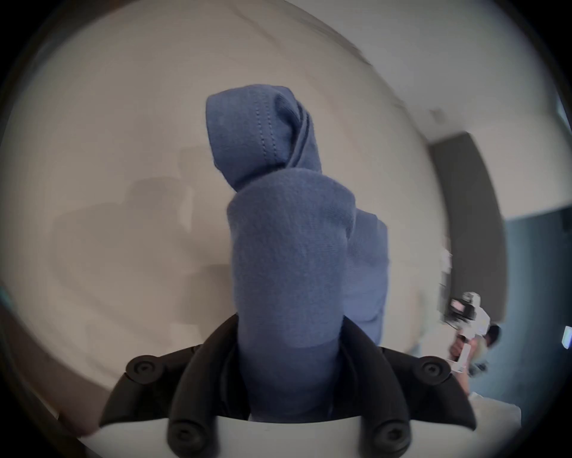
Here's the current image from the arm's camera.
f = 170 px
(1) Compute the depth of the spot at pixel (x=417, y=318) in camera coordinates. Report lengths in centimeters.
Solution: That's 31.1 cm.
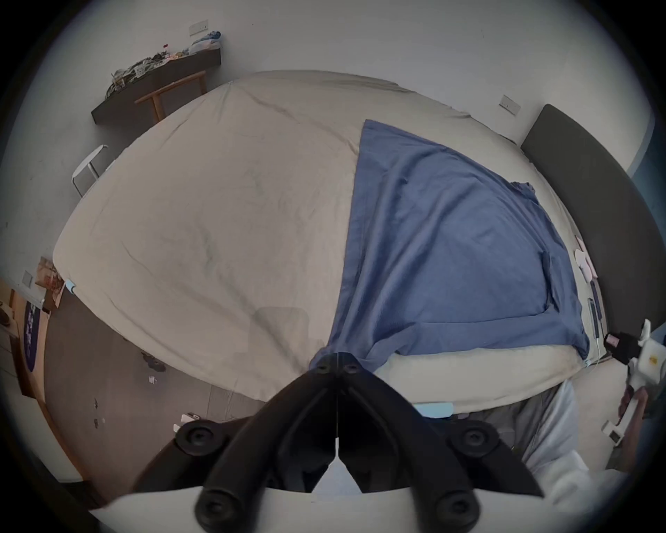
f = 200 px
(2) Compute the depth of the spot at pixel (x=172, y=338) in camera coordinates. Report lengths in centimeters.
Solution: That's 15.0 cm.
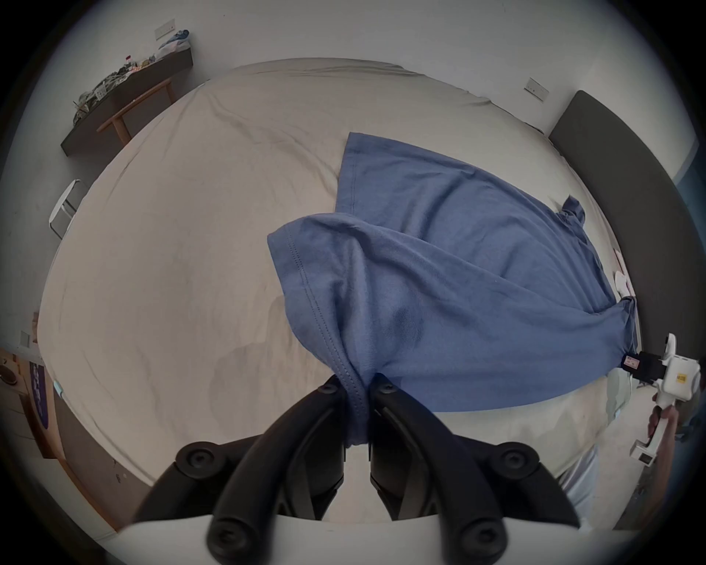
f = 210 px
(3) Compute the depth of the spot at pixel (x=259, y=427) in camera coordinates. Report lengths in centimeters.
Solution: That's 13.3 cm.
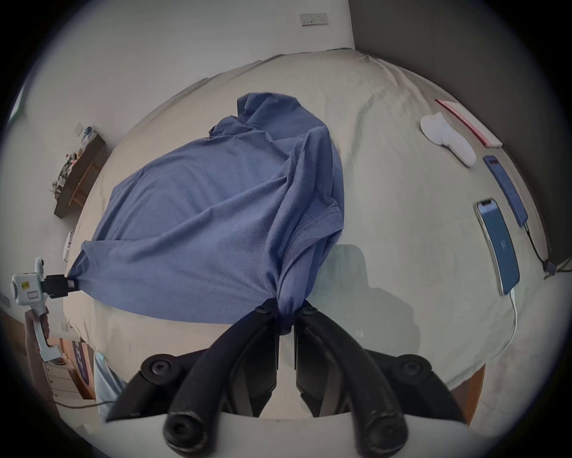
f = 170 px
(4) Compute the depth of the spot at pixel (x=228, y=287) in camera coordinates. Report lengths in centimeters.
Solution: That's 16.3 cm.
